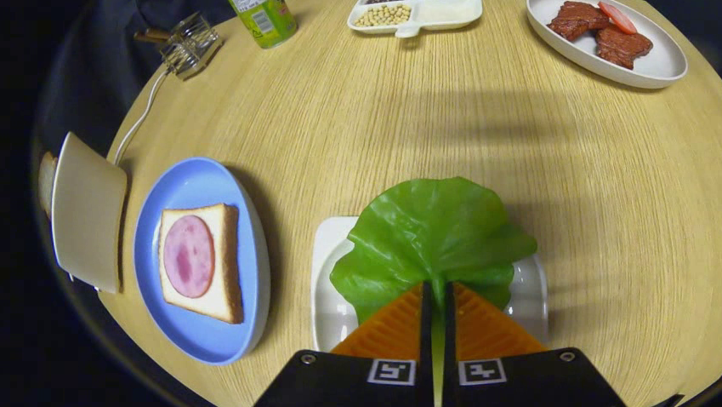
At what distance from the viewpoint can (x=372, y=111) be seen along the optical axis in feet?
0.748

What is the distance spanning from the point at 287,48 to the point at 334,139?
205 mm

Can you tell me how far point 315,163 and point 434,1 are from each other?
258 mm

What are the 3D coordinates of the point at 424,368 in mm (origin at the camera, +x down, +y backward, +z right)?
(64, -77, 16)

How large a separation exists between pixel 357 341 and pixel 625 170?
22.0cm

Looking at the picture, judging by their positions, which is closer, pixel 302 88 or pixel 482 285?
pixel 482 285

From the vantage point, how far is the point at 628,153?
139 millimetres

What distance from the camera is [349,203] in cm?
20.7

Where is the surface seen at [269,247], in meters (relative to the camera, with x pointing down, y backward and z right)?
(0.041, -0.216, -0.076)

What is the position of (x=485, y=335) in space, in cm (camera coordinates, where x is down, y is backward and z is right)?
(6.0, -8.9, 4.3)

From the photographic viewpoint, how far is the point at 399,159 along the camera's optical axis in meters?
0.205

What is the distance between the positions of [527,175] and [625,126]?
11.3 centimetres

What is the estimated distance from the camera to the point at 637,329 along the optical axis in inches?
3.92

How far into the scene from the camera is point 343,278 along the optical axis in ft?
0.524

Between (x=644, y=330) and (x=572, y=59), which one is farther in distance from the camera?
(x=572, y=59)

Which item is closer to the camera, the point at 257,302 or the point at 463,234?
the point at 463,234

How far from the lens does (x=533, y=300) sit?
134 millimetres

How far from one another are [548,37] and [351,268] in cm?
27.5

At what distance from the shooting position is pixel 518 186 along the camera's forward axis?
0.167 meters

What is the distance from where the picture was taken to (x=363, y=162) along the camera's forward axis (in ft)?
0.705

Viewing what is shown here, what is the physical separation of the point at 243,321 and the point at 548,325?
0.213m
